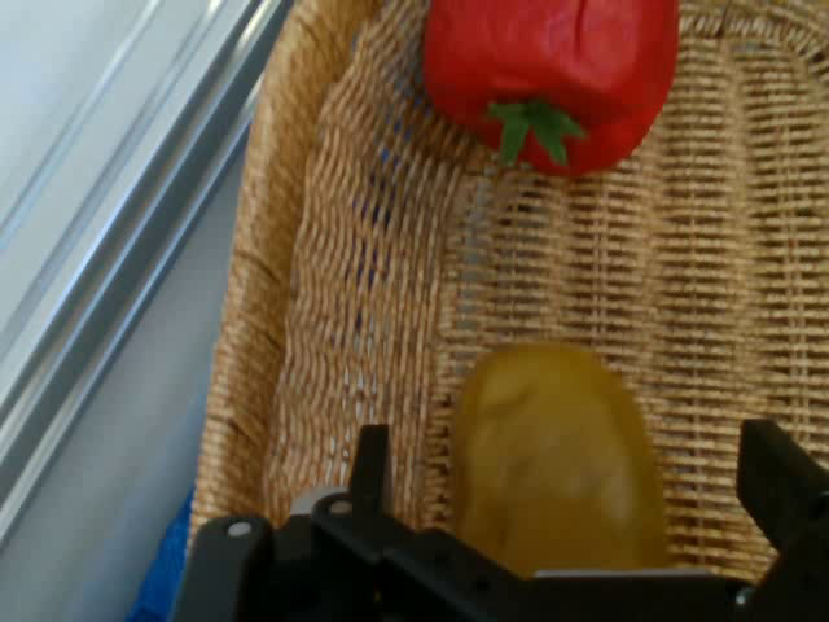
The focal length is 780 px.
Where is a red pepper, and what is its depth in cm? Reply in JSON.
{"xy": [551, 71], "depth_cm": 21.0}
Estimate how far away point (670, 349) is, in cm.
24.2
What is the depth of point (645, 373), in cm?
24.1
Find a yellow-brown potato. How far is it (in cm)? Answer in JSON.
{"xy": [558, 455], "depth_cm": 18.2}
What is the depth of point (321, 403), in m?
0.23
